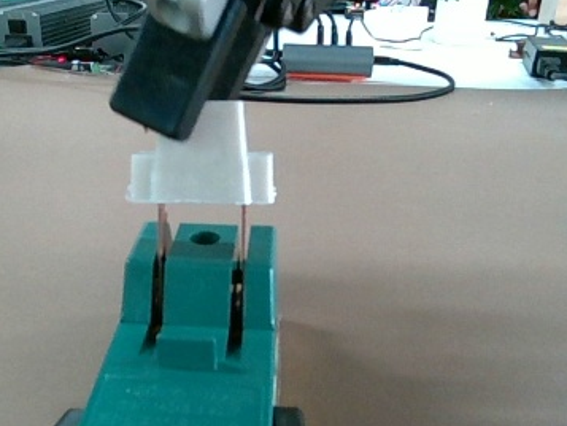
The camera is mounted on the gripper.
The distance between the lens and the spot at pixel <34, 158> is 39 centimetres.
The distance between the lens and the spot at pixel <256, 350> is 16 centimetres.
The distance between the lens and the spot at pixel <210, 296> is 17 centimetres.
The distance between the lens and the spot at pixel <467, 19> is 91 centimetres.
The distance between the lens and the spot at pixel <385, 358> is 21 centimetres.
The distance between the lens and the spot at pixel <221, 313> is 16 centimetres.
